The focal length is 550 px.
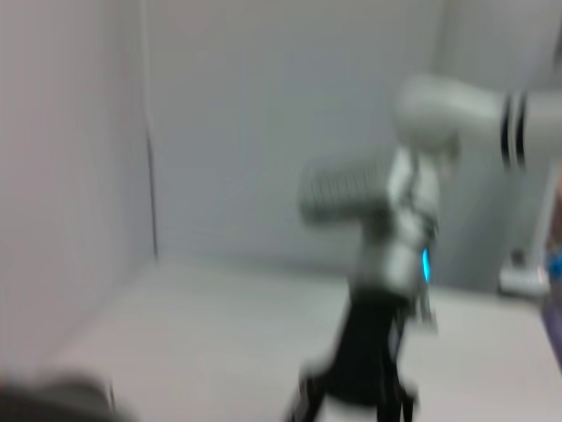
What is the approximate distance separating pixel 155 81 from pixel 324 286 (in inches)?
14.54

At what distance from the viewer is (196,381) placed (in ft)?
1.921

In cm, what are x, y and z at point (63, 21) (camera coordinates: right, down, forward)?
(-22.8, -19.8, 58.5)

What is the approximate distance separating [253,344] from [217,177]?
277 mm

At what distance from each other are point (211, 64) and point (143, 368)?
0.404 meters

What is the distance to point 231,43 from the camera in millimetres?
739

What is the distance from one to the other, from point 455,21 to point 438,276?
1.245ft

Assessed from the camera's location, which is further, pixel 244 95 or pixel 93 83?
pixel 244 95

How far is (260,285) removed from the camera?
0.766 metres

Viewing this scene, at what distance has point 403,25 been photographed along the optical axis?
704mm

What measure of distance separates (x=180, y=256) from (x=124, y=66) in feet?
0.928

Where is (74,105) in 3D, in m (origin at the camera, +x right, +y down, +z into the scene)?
(-0.231, -0.118, 0.624)

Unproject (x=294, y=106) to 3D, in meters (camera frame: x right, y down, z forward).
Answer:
(0.018, -0.143, 0.763)

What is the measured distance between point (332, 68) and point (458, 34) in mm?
162

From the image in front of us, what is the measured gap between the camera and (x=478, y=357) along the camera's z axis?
64.3cm

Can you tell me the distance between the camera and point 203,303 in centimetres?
72.1

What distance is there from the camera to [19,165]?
1.814ft

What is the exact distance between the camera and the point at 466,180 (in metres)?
0.796

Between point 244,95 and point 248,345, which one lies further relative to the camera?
point 244,95

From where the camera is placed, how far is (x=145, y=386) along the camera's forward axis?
57.5 cm
